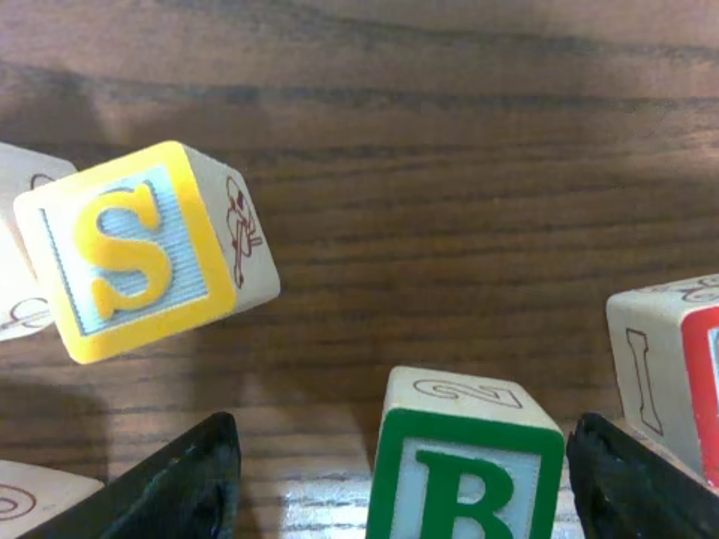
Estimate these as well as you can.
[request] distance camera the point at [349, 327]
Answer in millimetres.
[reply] 110
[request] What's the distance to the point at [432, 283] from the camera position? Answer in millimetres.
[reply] 108
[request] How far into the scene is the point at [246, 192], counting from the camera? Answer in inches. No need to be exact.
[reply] 4
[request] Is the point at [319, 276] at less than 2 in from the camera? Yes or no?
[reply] no
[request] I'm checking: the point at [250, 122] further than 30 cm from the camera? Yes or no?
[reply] no
